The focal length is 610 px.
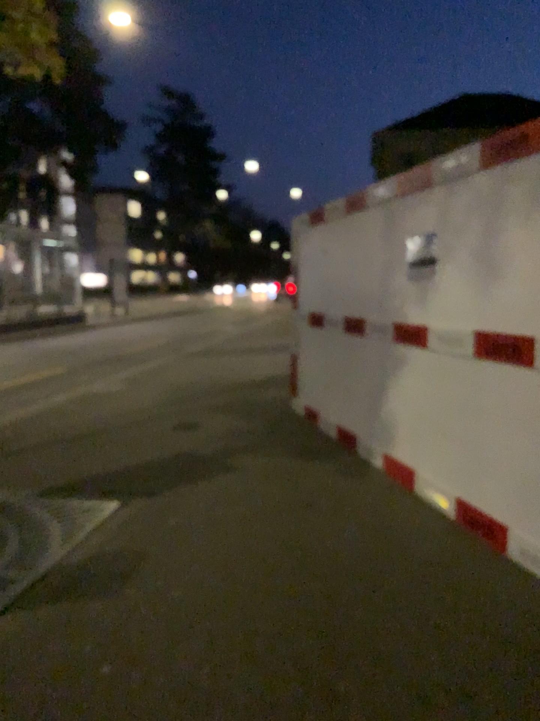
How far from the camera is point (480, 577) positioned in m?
2.85

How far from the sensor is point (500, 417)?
317 centimetres

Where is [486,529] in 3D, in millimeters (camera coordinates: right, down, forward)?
(1152, 935, 3242)

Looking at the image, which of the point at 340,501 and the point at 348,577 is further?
the point at 340,501

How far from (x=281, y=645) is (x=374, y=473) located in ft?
7.68

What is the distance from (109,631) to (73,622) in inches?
7.2

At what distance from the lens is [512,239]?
3008mm

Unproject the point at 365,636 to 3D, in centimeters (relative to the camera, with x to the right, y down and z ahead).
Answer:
(38, 111, 239)

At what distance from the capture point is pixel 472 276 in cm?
335

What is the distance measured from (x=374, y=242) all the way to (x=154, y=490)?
94.3 inches

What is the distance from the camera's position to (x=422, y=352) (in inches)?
155

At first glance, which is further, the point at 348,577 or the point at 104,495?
the point at 104,495

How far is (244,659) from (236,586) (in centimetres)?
57

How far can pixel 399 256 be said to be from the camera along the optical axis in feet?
13.8

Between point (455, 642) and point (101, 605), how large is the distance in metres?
1.48

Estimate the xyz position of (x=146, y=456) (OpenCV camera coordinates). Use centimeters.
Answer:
(-100, 84, 498)

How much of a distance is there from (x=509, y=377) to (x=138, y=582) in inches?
81.8

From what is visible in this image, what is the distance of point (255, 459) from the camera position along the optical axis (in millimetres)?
4902

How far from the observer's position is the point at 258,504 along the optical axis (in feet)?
12.8

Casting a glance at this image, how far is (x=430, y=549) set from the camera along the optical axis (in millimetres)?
3164
